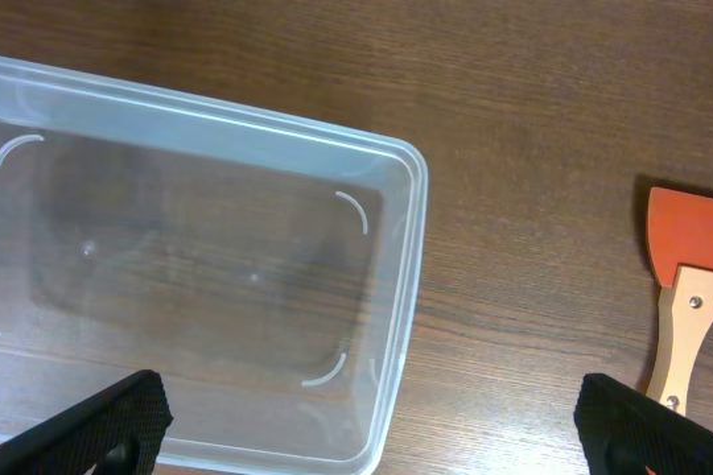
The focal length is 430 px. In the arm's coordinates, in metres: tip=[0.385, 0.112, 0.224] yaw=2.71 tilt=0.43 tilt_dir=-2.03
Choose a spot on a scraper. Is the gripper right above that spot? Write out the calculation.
Scraper: pixel (709, 235)
Going straight down, the gripper lands at: (364, 283)
Error right in the image ≈ 0.255 m
Error up in the image ≈ 0.038 m
Image right, in the arm's axes = (cos(yaw), sin(yaw)) = (cos(2.71), sin(2.71)) = (-0.908, 0.418)
Image up, in the arm's axes = (-sin(yaw), cos(yaw)) = (-0.418, -0.908)
Move = error right * image right + error up * image up = 0.255 * (-0.908, 0.418) + 0.038 * (-0.418, -0.908) = (-0.247, 0.072) m
New position = tip + move = (0.385, 0.112) + (-0.247, 0.072) = (0.138, 0.184) m
Length of the move = sqrt((-0.247)^2 + 0.072^2) = 0.257 m
Lined up (within 0.02 m)? 0.257 >= 0.02, so no
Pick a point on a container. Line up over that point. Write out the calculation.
Container: pixel (188, 228)
Going straight down, the gripper lands at: (364, 283)
Error right in the image ≈ -0.135 m
Error up in the image ≈ 0.040 m
Image right, in the arm's axes = (cos(yaw), sin(yaw)) = (cos(2.71), sin(2.71)) = (-0.908, 0.418)
Image up, in the arm's axes = (-sin(yaw), cos(yaw)) = (-0.418, -0.908)
Move = error right * image right + error up * image up = -0.135 * (-0.908, 0.418) + 0.040 * (-0.418, -0.908) = (0.106, -0.093) m
New position = tip + move = (0.385, 0.112) + (0.106, -0.093) = (0.491, 0.019) m
Length of the move = sqrt(0.106^2 + (-0.093)^2) = 0.141 m
Lined up to begin with (within 0.02 m)? 0.141 >= 0.02, so no
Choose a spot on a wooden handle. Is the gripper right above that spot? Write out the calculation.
Wooden handle: pixel (689, 301)
Going straight down, the gripper lands at: (364, 283)
Error right in the image ≈ 0.240 m
Error up in the image ≈ -0.010 m
Image right, in the arm's axes = (cos(yaw), sin(yaw)) = (cos(2.71), sin(2.71)) = (-0.908, 0.418)
Image up, in the arm's axes = (-sin(yaw), cos(yaw)) = (-0.418, -0.908)
Move = error right * image right + error up * image up = 0.240 * (-0.908, 0.418) + (-0.010) * (-0.418, -0.908) = (-0.214, 0.109) m
New position = tip + move = (0.385, 0.112) + (-0.214, 0.109) = (0.171, 0.221) m
Length of the move = sqrt((-0.214)^2 + 0.109^2) = 0.240 m
Lined up (within 0.02 m)? 0.240 >= 0.02, so no
